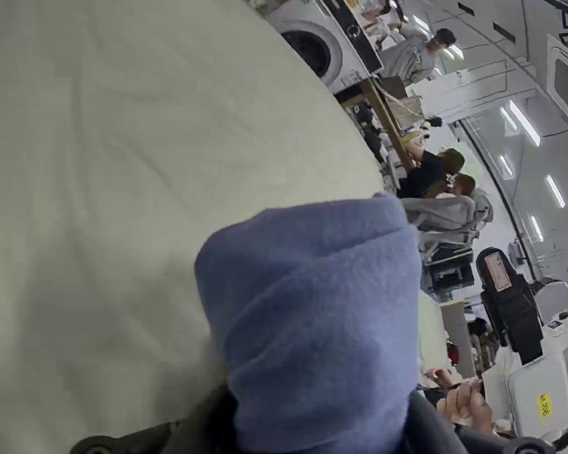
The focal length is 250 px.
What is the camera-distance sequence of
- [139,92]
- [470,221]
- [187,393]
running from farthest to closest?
[470,221] > [139,92] > [187,393]

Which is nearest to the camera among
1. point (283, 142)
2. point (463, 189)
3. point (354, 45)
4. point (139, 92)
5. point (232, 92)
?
point (139, 92)

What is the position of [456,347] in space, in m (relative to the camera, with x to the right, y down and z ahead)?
(2.279, 1.581, 2.556)

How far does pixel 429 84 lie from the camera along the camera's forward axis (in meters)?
5.17

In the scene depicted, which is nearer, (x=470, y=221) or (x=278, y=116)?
(x=278, y=116)

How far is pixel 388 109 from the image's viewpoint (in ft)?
4.46

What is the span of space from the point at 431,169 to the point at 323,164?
131.6cm

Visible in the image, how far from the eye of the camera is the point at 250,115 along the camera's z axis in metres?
0.36

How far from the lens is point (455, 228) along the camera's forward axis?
132.5 cm

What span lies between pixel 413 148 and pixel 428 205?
46.6cm

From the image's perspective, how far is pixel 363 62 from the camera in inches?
43.37

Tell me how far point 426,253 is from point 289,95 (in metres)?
1.94

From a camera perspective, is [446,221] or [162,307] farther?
[446,221]

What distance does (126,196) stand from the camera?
6.84 inches

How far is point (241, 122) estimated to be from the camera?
338 mm

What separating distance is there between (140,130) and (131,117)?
0.02 meters

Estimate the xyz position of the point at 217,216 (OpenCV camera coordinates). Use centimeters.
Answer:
(-6.7, -1.1, 24.8)

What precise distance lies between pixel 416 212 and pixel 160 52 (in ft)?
4.95

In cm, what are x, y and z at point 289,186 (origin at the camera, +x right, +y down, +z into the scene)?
(0.9, -6.3, 39.1)

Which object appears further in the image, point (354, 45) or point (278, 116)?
point (354, 45)

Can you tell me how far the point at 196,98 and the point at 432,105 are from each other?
689.2cm

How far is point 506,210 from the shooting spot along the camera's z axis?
19.457 ft

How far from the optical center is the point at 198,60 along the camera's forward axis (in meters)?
0.30
